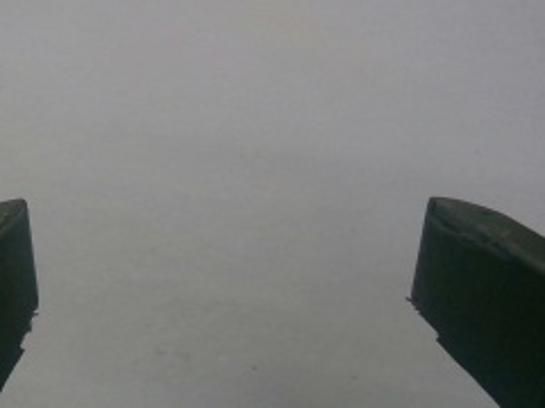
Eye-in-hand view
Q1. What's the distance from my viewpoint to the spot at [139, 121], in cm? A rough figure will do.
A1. roughly 19 cm

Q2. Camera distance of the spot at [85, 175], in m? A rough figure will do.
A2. roughly 0.17 m

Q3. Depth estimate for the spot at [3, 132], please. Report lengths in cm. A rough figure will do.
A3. roughly 18 cm

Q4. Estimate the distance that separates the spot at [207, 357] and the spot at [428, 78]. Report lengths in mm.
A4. roughly 150 mm

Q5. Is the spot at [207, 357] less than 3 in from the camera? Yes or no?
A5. no

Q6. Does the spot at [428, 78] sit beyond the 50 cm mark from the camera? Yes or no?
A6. no

